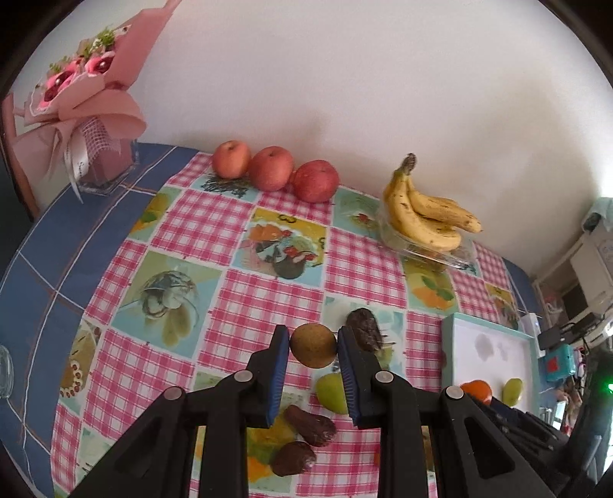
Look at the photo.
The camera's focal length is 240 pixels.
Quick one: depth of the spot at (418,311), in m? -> 0.310 m.
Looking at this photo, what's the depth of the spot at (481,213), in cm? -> 43.0 cm.
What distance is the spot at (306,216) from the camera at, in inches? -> 14.5 in.
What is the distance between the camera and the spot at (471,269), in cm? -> 42.0 cm.
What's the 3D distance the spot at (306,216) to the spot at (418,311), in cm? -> 22.4 cm.
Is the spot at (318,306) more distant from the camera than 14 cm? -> Yes.
